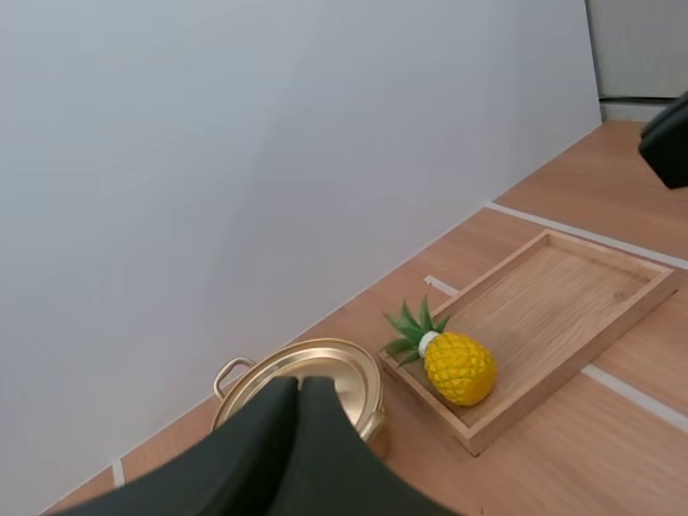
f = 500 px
- distance camera to the surface at (410,348): 50.7 centimetres
- Euclidean the surface at (574,229)–the surface at (620,142): 22.2 centimetres
- additional distance the surface at (410,138) beyond the surface at (656,444): 29.2 centimetres
- more remote of the surface at (160,416) and the surface at (620,142): The surface at (620,142)
